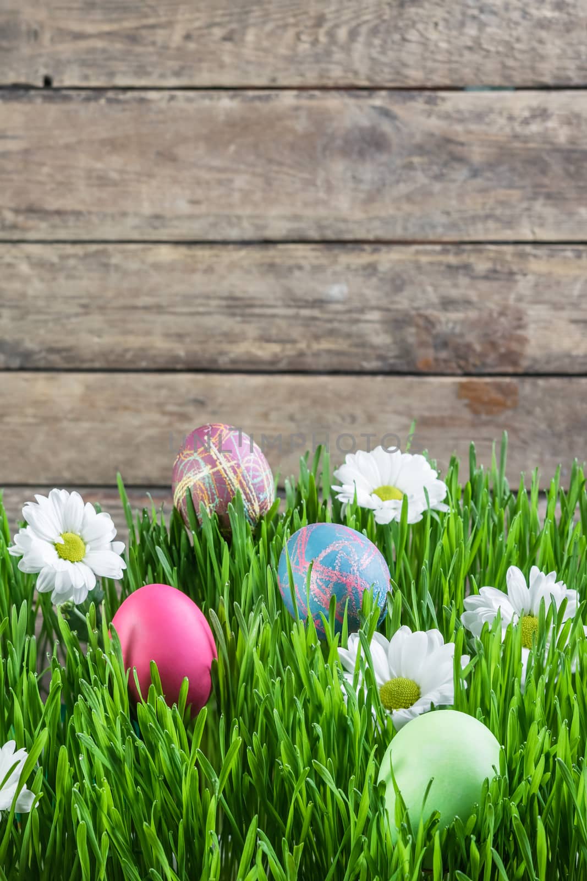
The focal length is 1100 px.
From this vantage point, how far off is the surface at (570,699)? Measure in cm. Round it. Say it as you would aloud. forty-three centimetres
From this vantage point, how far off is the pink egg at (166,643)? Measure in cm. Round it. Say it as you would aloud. forty-six centimetres
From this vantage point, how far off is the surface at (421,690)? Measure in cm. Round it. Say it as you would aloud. forty-three centimetres
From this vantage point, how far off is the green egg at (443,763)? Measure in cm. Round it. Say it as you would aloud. thirty-eight centimetres
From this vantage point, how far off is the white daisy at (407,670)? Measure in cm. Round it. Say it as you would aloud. forty-three centimetres
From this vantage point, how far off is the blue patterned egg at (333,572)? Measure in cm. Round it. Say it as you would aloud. forty-nine centimetres
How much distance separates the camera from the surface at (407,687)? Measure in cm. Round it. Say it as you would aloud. forty-three centimetres
